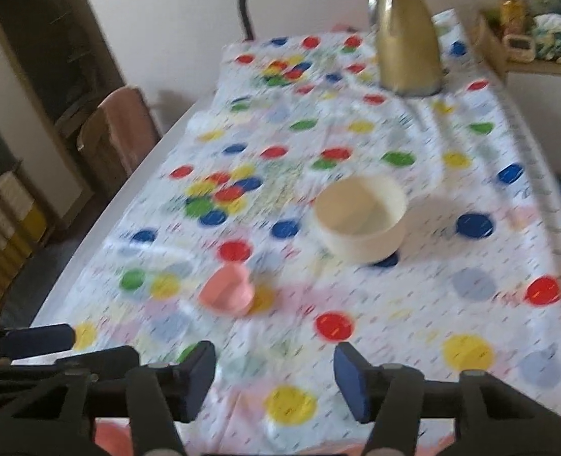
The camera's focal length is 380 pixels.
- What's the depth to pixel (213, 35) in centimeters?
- around 117 cm
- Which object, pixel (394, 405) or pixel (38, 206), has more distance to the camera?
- pixel (38, 206)
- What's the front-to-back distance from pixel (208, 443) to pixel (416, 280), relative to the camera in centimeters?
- around 8 cm
